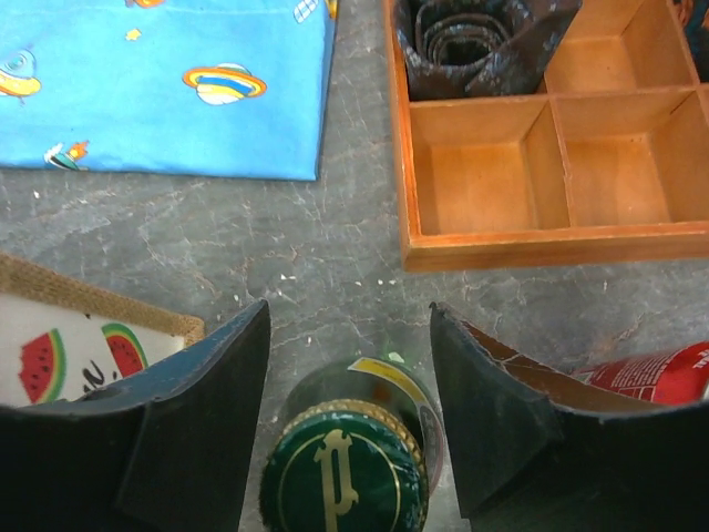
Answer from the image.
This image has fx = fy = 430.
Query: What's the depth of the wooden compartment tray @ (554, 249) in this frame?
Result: It's roughly 9.3 inches from the lens.
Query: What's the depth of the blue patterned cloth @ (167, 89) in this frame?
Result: It's roughly 12.0 inches from the lens.
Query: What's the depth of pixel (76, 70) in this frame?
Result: It's roughly 12.5 inches from the lens.
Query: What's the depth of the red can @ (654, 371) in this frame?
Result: It's roughly 6.1 inches from the lens.
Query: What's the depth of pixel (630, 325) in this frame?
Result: It's roughly 10.0 inches from the lens.
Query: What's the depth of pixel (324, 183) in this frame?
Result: It's roughly 11.4 inches from the lens.
